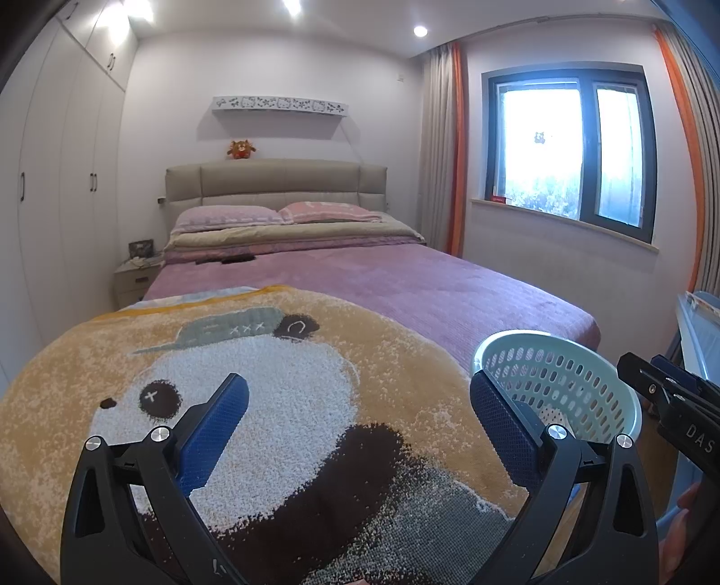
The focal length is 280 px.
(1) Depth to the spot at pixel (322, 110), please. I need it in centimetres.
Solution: approx. 198.9 centimetres
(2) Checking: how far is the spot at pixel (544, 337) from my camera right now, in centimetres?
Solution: approx. 38.0 centimetres
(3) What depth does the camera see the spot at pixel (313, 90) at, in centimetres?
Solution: approx. 193.4 centimetres
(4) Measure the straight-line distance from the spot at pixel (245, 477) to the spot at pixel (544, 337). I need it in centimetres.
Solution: approx. 44.9 centimetres
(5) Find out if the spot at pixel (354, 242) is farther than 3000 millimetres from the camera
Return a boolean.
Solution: false
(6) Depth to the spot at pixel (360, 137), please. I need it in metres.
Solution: approx. 2.310 metres
